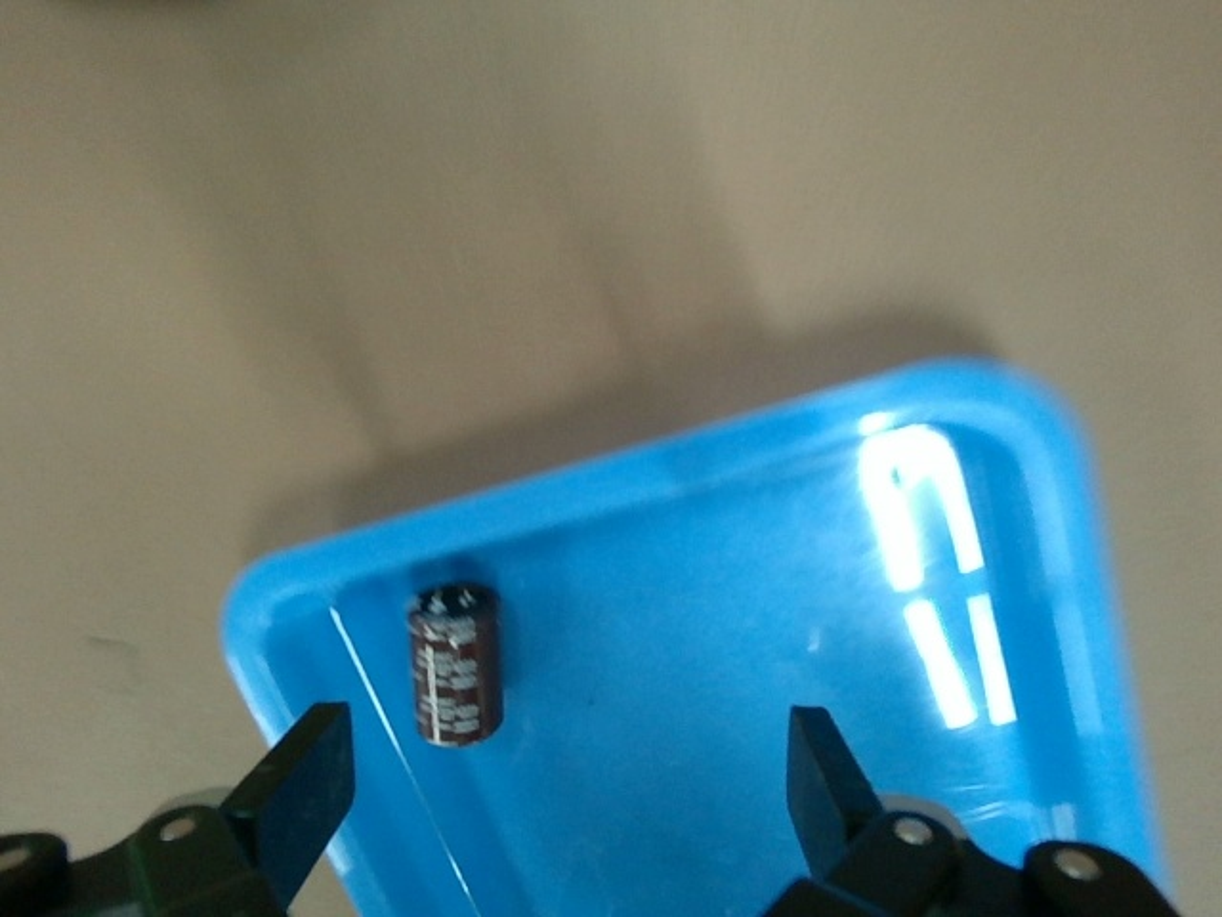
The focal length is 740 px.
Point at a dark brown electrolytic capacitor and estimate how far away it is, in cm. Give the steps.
Pixel: (451, 619)
Edges: (453, 585), (457, 746)
Size in pixels = √((457 − 453)² + (746 − 585)²) = 161 px
Real size ≈ 4.9 cm
Distance from the camera = focal length × real size ÷ size in pixels = 740 × 4.9 ÷ 161 = 22.5 cm
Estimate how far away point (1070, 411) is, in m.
0.21
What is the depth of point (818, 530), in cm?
22.8
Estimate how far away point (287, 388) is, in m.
0.24
